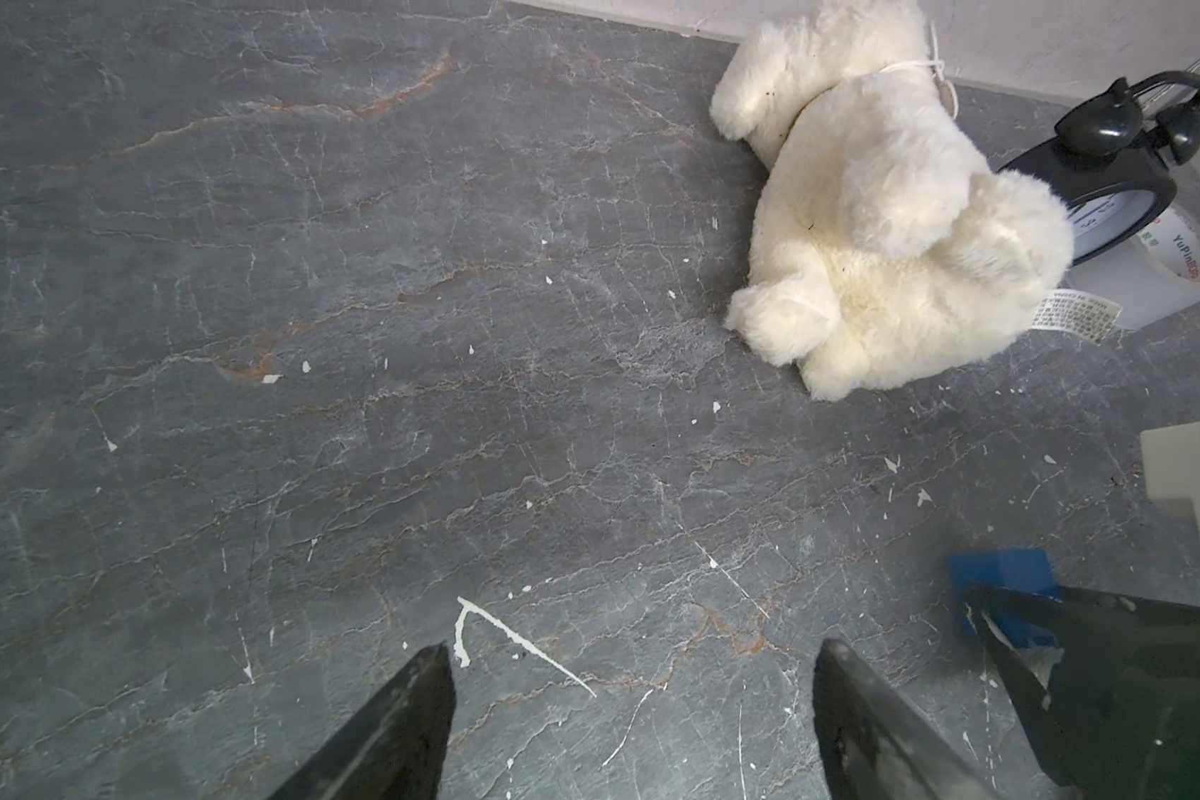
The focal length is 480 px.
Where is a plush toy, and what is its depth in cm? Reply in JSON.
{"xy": [910, 252], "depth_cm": 20.2}
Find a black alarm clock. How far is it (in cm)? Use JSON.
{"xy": [1099, 164], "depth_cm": 27.0}
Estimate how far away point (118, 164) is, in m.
0.23
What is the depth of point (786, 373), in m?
0.29
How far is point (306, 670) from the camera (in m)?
0.18
